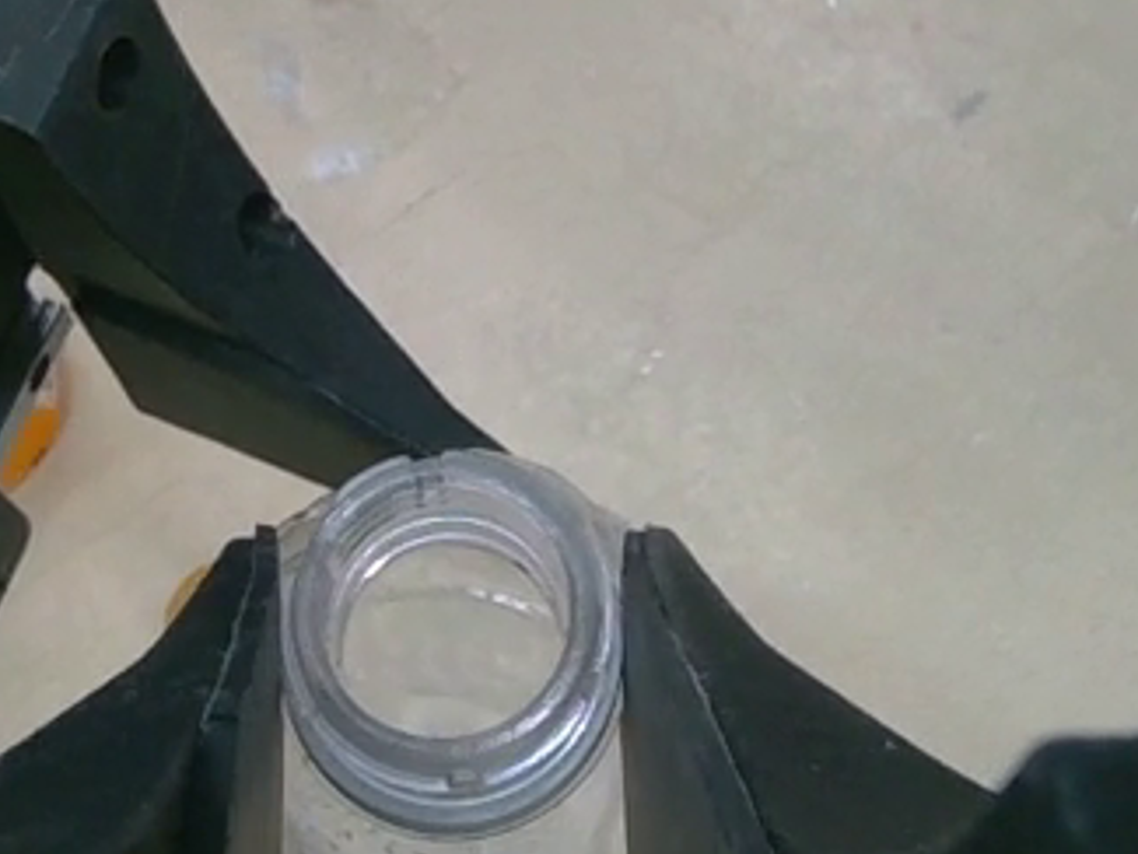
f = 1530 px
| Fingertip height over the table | 26.5 centimeters |
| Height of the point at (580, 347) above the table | 0.0 centimeters |
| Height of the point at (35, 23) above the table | 29.7 centimeters |
